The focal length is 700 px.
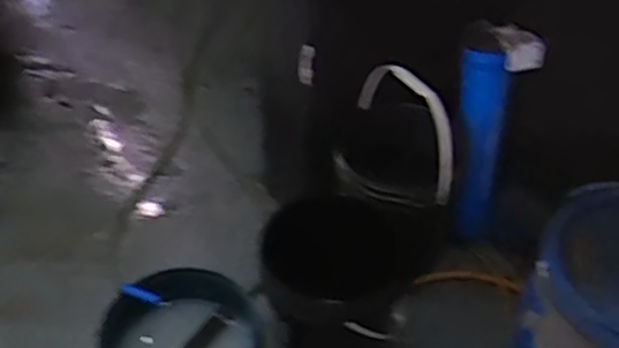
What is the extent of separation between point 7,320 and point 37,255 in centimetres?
24.4

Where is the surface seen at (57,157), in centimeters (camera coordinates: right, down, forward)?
(-75.7, -4.7, 213.9)

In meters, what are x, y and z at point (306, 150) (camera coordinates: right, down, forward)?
(-0.008, -0.058, 1.810)

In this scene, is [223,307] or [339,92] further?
[339,92]

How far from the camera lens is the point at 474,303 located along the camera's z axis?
168.1 cm

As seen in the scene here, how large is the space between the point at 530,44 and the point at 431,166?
0.378 metres

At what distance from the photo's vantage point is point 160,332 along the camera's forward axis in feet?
4.421

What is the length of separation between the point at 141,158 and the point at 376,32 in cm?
82.6

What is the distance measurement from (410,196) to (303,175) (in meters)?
0.350

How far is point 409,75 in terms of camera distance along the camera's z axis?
1613 mm

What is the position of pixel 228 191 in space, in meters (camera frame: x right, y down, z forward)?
(-0.248, 0.057, 2.173)

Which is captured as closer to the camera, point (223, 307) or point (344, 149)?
point (223, 307)

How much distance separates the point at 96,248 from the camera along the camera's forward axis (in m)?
2.014

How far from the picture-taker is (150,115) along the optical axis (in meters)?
2.414

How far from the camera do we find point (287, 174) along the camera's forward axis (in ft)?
6.419

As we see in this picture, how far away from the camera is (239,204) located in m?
2.133

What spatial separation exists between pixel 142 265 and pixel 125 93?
0.804 m

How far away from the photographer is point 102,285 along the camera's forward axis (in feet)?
6.144

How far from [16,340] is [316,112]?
3.124 feet

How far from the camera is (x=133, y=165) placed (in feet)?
7.013
